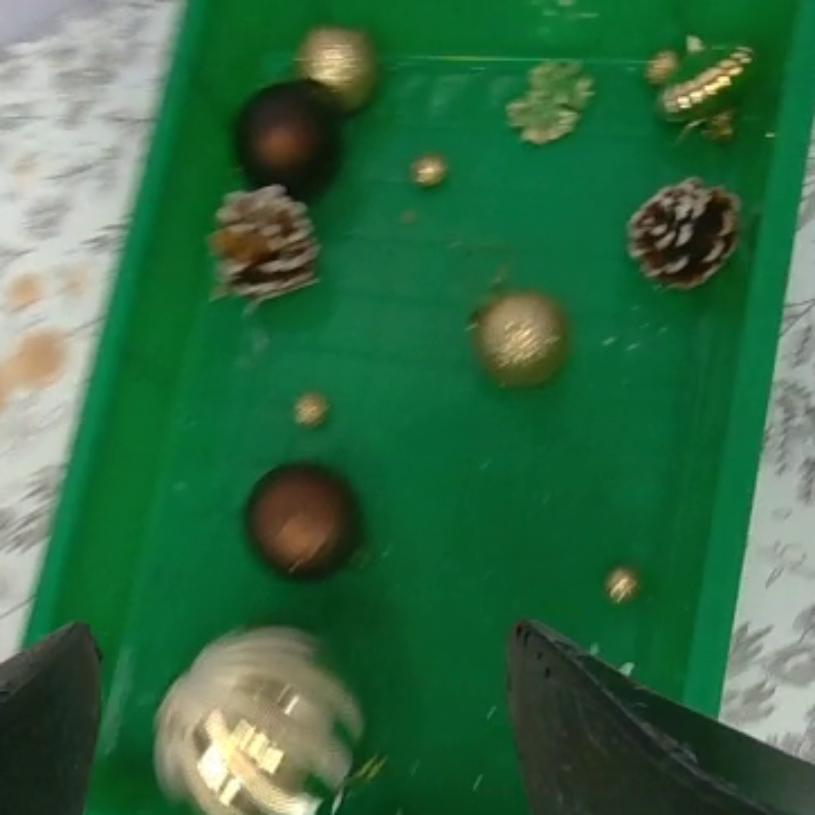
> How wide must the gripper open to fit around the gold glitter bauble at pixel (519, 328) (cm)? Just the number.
3.4
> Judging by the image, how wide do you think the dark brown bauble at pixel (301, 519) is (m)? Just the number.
0.044
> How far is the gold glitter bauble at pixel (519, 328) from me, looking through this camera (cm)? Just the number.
33.1
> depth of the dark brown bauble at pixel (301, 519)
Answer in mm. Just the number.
334
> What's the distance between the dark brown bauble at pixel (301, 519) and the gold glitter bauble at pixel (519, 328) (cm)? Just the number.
10.9
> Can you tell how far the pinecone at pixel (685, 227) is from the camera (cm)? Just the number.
32.1
